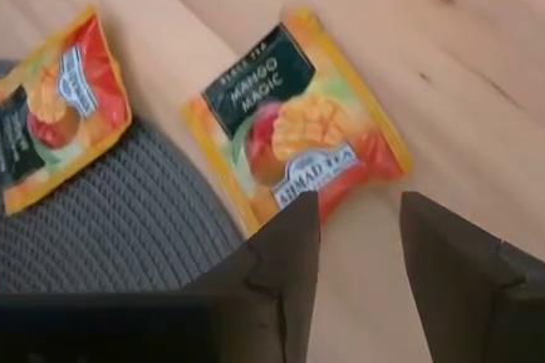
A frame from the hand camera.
To line the gripper up with the orange tea packet near x=58, y=113, it needs to move 12.5 centimeters to the left.
In the wrist view, the vertical jog that puts the tool tip in line with the orange tea packet near x=58, y=113 is 0.5 centimeters up.
Projected onto the approach axis, the distance from the fingertips to the orange tea packet near x=58, y=113 comes to 7.0 centimeters.
